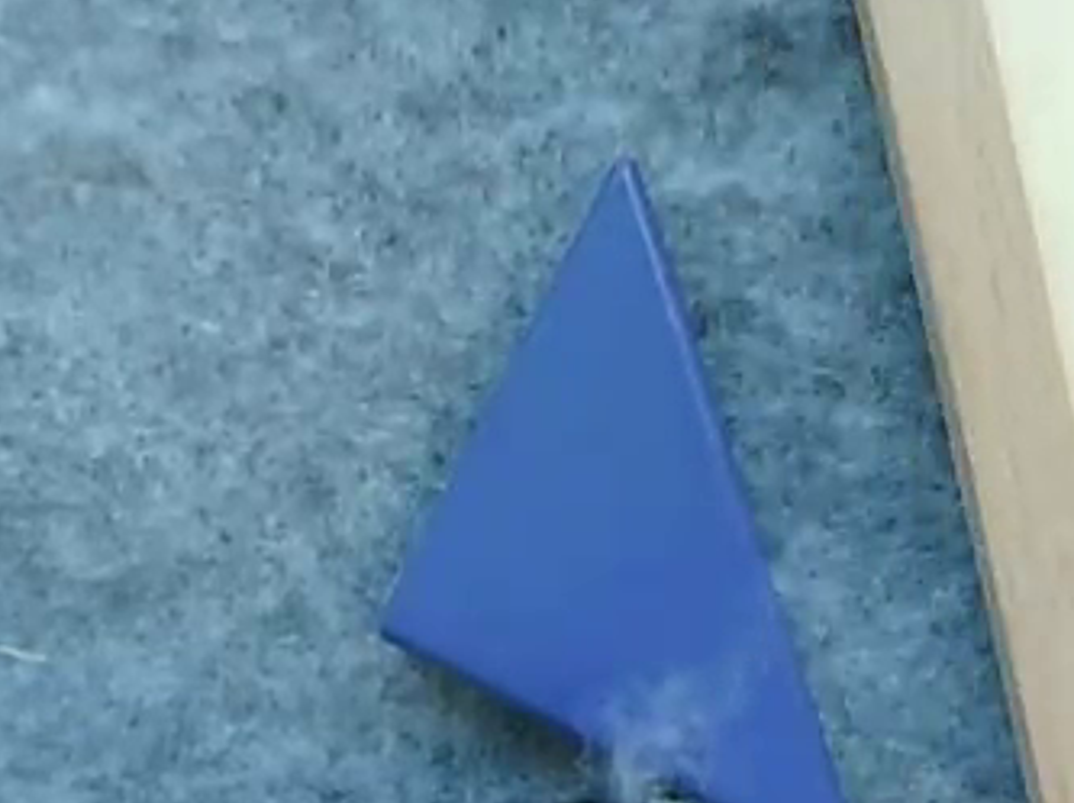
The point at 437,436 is zero inches above the table.
